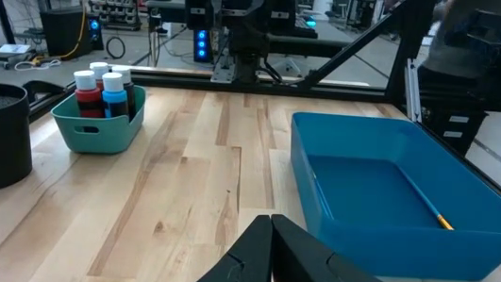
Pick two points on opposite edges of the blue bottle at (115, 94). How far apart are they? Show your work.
True span ≈ 3.3 cm
Endpoints: (102, 96), (125, 93)
Apparent span = √((125 - 102)² + (96 - 93)²) = 23 px
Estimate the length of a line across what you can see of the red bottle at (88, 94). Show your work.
True span ≈ 3.5 cm
Endpoints: (75, 97), (100, 92)
Apparent span = √((100 - 75)² + (97 - 92)²) = 25 px
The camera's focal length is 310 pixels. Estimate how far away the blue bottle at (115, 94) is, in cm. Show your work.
Depth = focal length × true span / apparent span = 310 × 3.3 / 23 = 44.5 cm
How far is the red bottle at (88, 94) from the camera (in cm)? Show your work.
Depth = focal length × true span / apparent span = 310 × 3.5 / 25 = 43.4 cm
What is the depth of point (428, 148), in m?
0.408
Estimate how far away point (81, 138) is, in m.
0.421
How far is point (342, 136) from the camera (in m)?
0.470
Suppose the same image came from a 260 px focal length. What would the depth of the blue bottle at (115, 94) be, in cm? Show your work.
Depth = focal length × true span / apparent span = 260 × 3.3 / 23 = 37.3 cm
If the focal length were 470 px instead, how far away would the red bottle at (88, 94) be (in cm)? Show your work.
Depth = focal length × true span / apparent span = 470 × 3.5 / 25 = 65.8 cm
